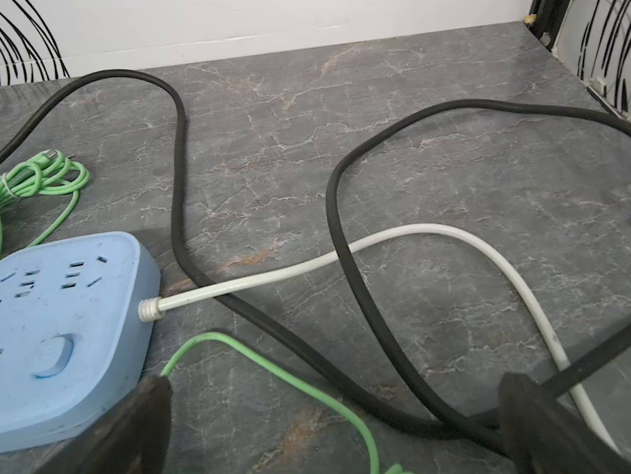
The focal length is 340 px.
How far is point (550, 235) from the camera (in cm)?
21.2
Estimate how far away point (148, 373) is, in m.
0.182
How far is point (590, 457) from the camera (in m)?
0.064
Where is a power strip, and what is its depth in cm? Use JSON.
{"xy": [34, 359], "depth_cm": 15.7}
